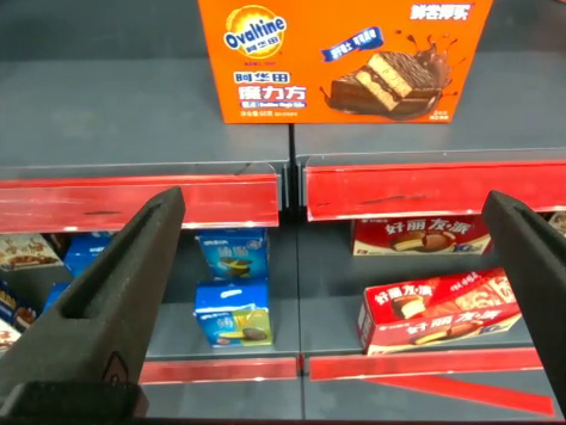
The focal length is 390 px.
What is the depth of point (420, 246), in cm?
68.1
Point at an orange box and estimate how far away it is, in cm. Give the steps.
Pixel: (323, 60)
Opposite edges: (211, 60), (471, 60)
Span in the image = 471 - 211 = 260 px
Real span ≈ 17.5 cm
Distance = focal length · real span / span in the image = 390 · 17.5 / 260 = 26.2 cm
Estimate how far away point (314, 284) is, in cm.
66.3
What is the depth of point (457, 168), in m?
0.281
